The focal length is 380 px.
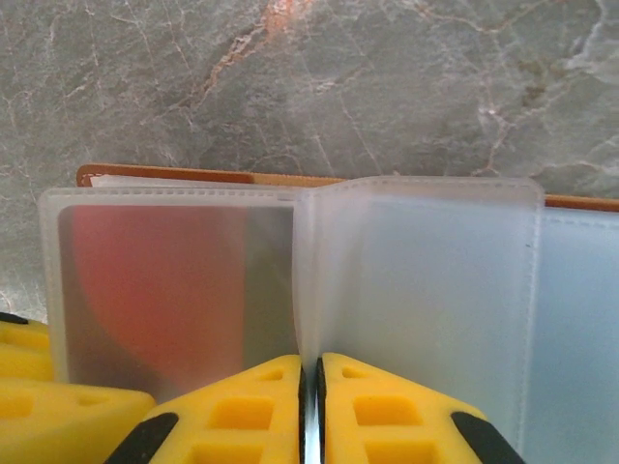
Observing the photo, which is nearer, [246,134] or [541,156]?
[541,156]

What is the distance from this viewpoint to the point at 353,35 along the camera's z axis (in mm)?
84

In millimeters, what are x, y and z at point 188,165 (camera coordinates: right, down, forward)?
(-35, -18, 105)

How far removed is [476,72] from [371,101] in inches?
0.86

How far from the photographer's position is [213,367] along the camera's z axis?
0.315ft

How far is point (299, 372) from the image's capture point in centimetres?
7.9

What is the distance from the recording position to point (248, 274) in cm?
9.1

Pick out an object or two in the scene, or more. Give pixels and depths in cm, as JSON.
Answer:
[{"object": "red card", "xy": [156, 280], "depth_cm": 9.6}]

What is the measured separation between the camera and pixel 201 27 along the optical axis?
9.7 cm

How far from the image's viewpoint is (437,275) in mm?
81

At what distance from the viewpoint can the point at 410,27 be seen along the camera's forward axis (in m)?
0.08

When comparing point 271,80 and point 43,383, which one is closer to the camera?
point 43,383

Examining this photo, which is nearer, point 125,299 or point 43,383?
point 43,383

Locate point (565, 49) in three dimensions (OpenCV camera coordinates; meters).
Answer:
(0.048, -0.034, 0.071)

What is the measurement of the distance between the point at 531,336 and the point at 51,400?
9.0cm

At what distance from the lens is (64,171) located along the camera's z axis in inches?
4.82

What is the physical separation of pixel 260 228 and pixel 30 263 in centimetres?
10.1

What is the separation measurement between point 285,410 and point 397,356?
0.103ft
